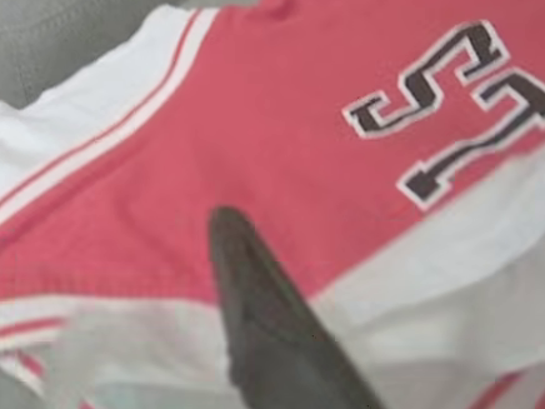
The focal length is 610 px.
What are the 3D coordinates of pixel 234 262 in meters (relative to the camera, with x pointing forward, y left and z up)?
(0.097, 0.006, -0.009)

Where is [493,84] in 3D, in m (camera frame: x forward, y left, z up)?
(0.236, -0.073, 0.042)

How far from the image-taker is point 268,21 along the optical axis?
0.929ft

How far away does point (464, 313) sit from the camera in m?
0.152

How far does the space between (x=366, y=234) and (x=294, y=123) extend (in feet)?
0.188

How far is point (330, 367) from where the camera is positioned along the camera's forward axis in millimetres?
80

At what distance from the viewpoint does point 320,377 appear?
0.258 ft

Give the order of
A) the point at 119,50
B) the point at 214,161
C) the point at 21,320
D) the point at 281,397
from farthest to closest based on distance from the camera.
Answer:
the point at 119,50 → the point at 214,161 → the point at 21,320 → the point at 281,397

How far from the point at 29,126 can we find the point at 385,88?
163 mm

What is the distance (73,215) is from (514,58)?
0.552 feet

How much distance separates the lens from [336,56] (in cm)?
26.2

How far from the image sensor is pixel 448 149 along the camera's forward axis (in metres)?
0.221

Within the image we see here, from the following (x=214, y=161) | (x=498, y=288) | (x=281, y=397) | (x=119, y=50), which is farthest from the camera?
(x=119, y=50)

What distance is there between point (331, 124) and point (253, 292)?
155 millimetres

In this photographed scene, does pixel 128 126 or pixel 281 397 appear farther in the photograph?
pixel 128 126

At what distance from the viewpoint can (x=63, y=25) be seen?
0.424 meters

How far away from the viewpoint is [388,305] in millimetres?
154

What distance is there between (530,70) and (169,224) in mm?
134

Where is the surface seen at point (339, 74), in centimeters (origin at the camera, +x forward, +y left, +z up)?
(25.5, -2.5, 5.1)

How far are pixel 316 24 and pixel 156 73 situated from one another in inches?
2.88

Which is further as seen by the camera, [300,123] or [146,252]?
[300,123]

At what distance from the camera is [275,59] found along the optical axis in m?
0.266

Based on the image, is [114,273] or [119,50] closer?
[114,273]
